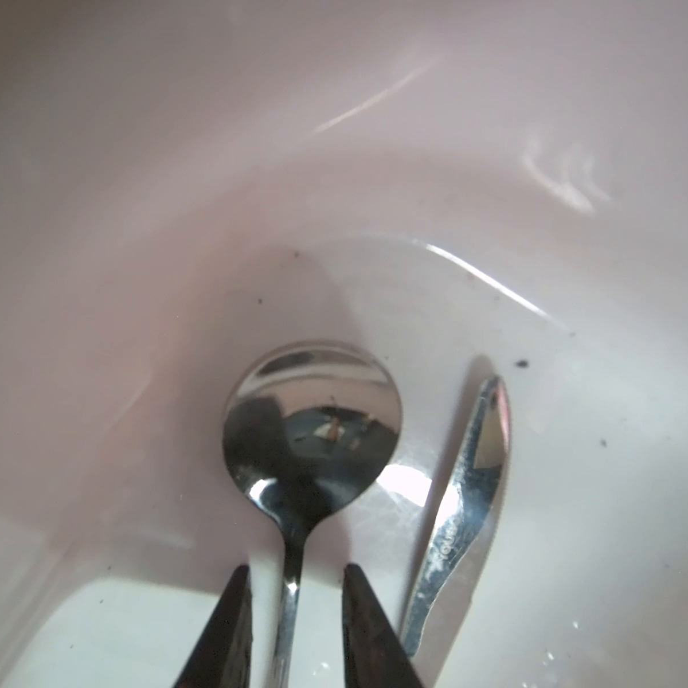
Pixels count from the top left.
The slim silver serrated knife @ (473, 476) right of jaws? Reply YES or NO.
YES
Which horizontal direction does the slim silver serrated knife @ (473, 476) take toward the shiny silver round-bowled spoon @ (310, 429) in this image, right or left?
left
